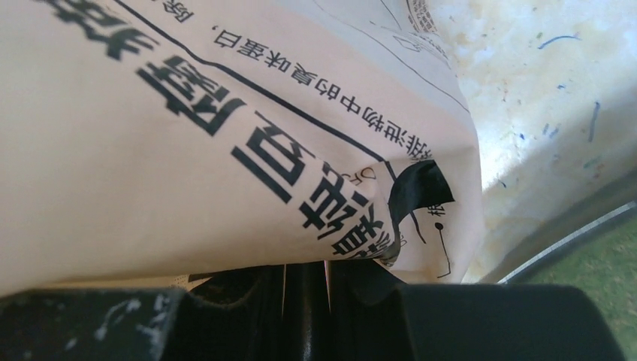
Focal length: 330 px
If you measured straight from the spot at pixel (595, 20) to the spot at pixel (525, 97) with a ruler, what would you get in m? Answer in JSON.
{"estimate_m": 0.052}

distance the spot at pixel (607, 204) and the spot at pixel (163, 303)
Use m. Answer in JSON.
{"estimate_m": 0.225}

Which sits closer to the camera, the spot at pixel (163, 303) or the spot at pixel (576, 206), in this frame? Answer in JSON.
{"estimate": "spot at pixel (163, 303)"}

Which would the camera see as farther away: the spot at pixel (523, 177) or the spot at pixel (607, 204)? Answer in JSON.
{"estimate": "spot at pixel (523, 177)"}

